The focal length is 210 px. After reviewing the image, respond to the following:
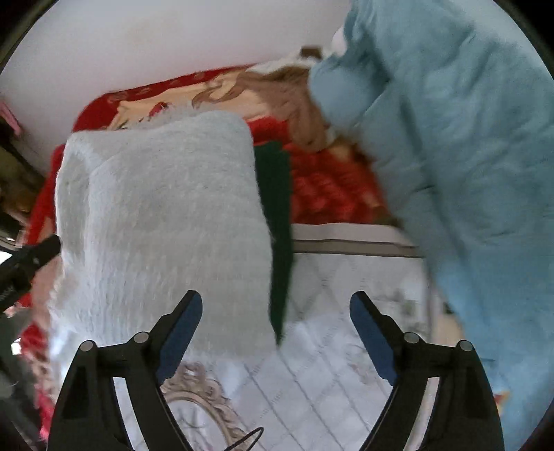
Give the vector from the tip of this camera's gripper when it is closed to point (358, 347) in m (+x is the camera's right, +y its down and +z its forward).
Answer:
(0.113, 0.112, 0.117)

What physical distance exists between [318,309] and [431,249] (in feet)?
0.72

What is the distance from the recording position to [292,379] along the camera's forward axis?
235 millimetres

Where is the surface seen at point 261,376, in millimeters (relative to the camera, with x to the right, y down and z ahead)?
(-17, 183, 238)

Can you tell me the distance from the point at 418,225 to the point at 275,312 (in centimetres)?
27.2

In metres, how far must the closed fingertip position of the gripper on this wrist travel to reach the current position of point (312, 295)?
0.16

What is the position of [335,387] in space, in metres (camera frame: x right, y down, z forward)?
(0.082, 0.200, 0.226)

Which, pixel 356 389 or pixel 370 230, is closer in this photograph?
pixel 356 389

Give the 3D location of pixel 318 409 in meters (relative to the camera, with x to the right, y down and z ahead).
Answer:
(0.059, 0.232, 0.214)

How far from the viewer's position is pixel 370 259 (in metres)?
0.29

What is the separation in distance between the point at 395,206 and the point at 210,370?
39.7 cm

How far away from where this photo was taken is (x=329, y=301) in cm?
27.2

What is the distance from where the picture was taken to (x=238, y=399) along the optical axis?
225mm

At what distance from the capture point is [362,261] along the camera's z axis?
289 mm

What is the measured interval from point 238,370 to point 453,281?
361mm

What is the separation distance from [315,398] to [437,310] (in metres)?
0.23

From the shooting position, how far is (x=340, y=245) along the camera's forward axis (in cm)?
29.9

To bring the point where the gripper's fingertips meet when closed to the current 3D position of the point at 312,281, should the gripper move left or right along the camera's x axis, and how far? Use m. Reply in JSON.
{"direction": "right", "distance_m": 0.051}

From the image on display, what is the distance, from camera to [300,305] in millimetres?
273

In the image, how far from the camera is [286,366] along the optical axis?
0.24 metres

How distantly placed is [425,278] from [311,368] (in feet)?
0.72

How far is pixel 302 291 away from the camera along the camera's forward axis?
280 millimetres

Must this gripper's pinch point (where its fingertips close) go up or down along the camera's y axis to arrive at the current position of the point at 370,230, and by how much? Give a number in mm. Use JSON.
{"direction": "up", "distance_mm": 47}
